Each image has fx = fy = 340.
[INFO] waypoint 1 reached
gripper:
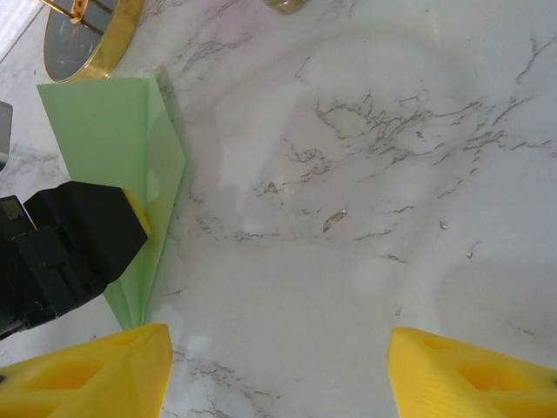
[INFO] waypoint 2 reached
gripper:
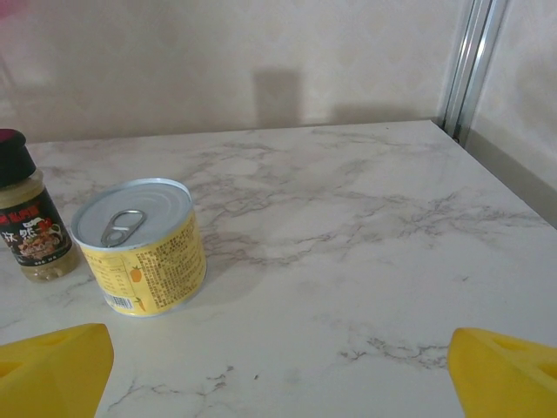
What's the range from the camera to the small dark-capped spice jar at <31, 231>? about 23.1 cm
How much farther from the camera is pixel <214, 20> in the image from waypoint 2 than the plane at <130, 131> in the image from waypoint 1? 14.8 cm
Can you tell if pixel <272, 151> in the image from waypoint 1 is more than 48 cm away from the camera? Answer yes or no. no
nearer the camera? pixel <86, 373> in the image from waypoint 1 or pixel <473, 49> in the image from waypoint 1 pixel <86, 373> in the image from waypoint 1
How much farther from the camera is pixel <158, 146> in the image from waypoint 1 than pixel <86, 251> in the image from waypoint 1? about 6.9 cm
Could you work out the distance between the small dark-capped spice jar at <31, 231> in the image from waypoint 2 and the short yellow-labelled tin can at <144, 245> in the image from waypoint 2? about 9.9 cm
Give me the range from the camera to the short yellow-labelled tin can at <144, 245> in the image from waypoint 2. about 19.4 cm
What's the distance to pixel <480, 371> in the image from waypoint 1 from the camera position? about 7.0 cm
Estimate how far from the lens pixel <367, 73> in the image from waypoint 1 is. about 16.8 cm
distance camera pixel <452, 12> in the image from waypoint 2 about 41.9 cm
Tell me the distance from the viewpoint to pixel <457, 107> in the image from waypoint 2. about 47.9 cm
